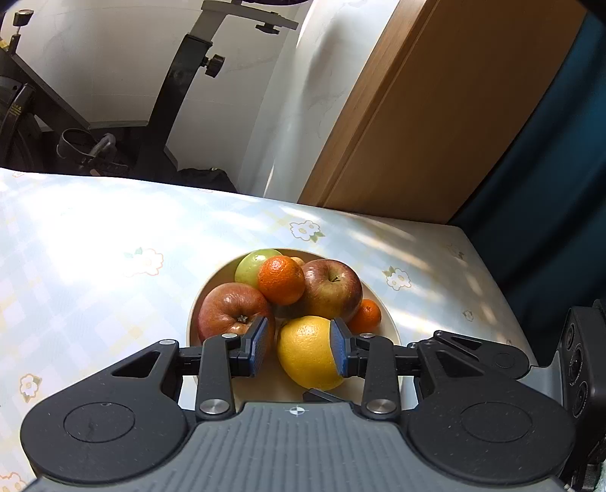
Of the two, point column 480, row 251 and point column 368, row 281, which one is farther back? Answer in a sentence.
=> Comparing point column 368, row 281 and point column 480, row 251, the more distant object is point column 480, row 251.
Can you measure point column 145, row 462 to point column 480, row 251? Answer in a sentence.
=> A straight line from point column 145, row 462 to point column 480, row 251 would be 67.7 cm long.
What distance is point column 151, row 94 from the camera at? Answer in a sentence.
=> From the viewpoint of this photo, point column 151, row 94 is 70.3 cm away.
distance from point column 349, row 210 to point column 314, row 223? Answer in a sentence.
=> A straight line from point column 349, row 210 to point column 314, row 223 would be 10.7 cm long.
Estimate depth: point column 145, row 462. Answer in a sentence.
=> The range from the camera to point column 145, row 462 is 3.9 cm.
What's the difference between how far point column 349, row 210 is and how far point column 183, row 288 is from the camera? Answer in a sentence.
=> The additional distance from the camera to point column 349, row 210, beyond point column 183, row 288, is 21.1 cm.
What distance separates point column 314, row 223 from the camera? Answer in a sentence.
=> Point column 314, row 223 appears at a camera distance of 37.6 cm.
